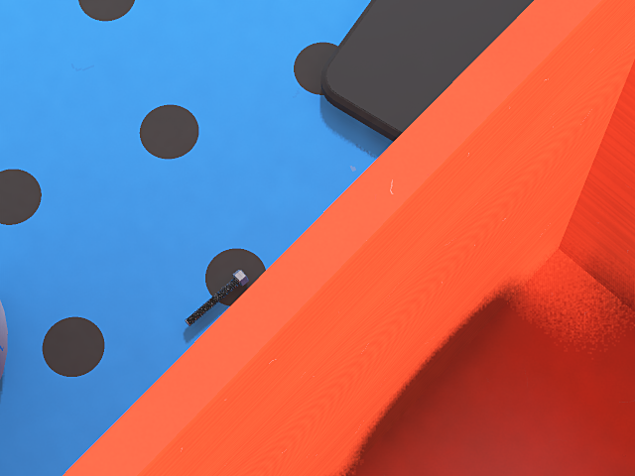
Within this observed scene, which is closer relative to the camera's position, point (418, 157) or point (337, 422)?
point (418, 157)

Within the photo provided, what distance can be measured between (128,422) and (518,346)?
0.823 ft

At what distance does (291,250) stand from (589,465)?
23.5cm

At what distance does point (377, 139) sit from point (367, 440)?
0.375 feet

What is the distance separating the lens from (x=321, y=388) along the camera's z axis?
37.4 cm

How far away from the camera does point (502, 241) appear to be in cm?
43.4

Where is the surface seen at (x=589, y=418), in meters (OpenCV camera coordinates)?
(0.088, 0.059, 0.515)

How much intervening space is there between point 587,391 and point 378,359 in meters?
0.133

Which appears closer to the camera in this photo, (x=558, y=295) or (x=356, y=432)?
(x=356, y=432)

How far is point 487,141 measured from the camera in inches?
13.02

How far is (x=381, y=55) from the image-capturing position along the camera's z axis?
21.84 inches

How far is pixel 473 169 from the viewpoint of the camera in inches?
13.34

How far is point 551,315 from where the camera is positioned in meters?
0.527

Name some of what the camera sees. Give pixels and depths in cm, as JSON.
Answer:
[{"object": "bolt", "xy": [217, 297], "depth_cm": 53.0}]

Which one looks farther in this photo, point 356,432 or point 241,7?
point 241,7

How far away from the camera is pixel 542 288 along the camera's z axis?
0.531m

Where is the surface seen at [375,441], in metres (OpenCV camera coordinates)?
(0.019, 0.065, 0.509)

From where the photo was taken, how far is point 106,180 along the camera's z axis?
0.548 m
